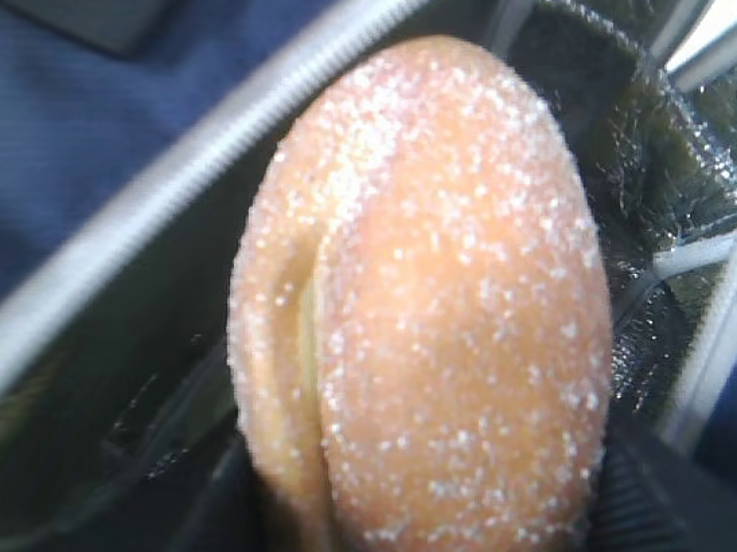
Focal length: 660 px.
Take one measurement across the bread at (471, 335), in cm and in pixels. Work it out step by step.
Physical size: about 5.0 cm
Opposite edges: (229, 335), (609, 335)
Size in pixels = 609 - 229 = 380 px
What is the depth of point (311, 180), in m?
0.082
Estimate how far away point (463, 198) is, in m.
0.077
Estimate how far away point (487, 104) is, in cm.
8.2
